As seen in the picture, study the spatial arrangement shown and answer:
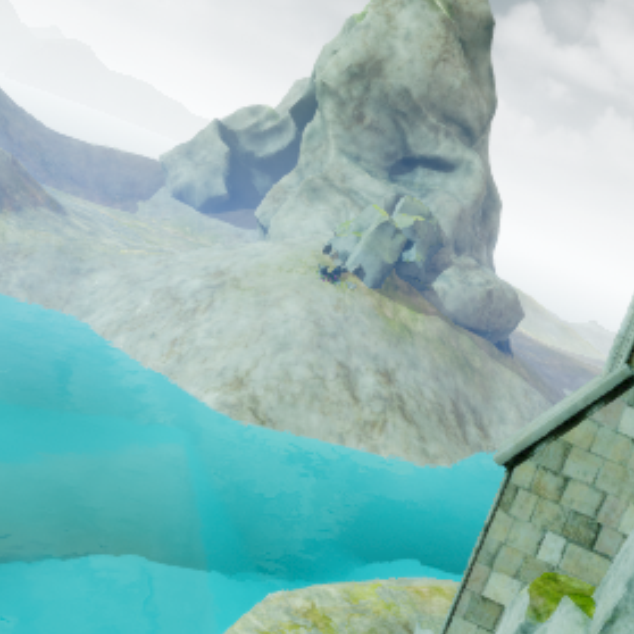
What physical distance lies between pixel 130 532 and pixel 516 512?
23.4 m

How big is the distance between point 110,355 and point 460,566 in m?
20.0

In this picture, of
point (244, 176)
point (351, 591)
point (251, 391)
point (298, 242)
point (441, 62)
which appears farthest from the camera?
point (244, 176)

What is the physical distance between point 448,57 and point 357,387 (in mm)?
27718

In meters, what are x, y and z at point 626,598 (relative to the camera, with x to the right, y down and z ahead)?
(2.74, 2.50, 5.98)

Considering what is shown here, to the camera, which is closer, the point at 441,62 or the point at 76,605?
the point at 76,605

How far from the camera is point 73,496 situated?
98.8ft

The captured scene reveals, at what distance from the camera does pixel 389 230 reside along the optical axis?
142 feet

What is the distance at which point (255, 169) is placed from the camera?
230 ft

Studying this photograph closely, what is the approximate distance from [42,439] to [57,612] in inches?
515

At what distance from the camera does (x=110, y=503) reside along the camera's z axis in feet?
100.0

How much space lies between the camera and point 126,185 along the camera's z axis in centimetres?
6891

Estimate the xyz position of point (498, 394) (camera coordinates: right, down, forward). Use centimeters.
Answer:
(1176, 495, 4496)

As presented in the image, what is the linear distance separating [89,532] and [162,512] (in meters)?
2.64

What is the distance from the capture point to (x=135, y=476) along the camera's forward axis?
1237 inches

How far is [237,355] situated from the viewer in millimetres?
36775

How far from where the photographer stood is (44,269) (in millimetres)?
43008

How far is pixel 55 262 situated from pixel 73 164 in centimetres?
2682

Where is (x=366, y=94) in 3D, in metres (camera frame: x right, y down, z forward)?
(3.91, -15.70, 52.08)

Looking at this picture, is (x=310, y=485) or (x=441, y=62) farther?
(x=441, y=62)

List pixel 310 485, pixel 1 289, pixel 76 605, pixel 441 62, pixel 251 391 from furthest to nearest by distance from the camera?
pixel 441 62 → pixel 1 289 → pixel 251 391 → pixel 310 485 → pixel 76 605

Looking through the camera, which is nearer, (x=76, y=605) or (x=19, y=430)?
(x=76, y=605)

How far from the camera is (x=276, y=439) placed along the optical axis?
111 feet
